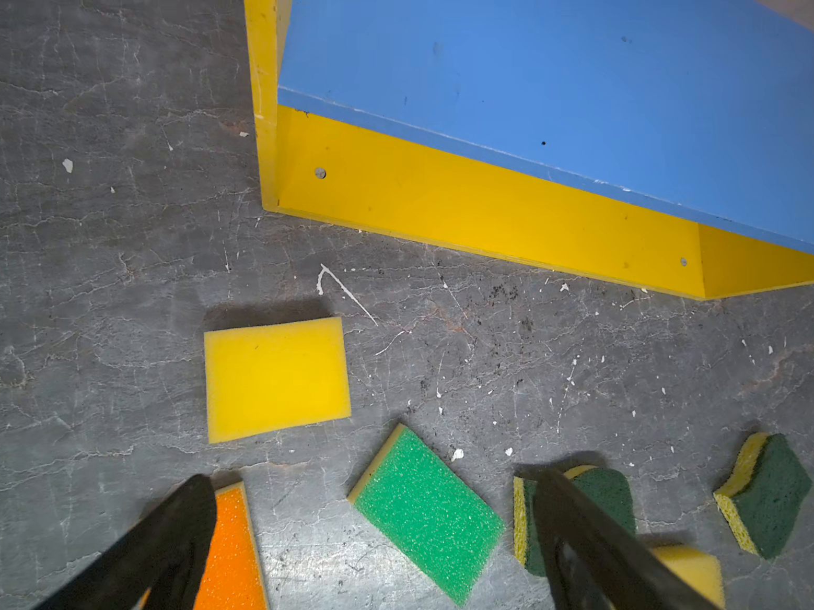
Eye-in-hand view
<question>Which side edge of the image is the yellow sponge at pixel (278, 382) close to, right or left?</question>
<answer>left</answer>
<question>Suppose a caption reads 'the orange sponge at pixel (232, 593) appears on the right side of the bright green sponge at pixel (414, 499)'. Is the caption in error?</question>
<answer>yes</answer>
<question>If the orange sponge at pixel (232, 593) were shoved to the right across the picture, would it head toward the edge or the middle?</question>
<answer>the middle</answer>
<question>Suppose the bright green sponge at pixel (414, 499) and the yellow sponge at pixel (278, 382) switched positions. On which side of the bright green sponge at pixel (414, 499) would the yellow sponge at pixel (278, 382) then be, left or right?</question>
<answer>right</answer>
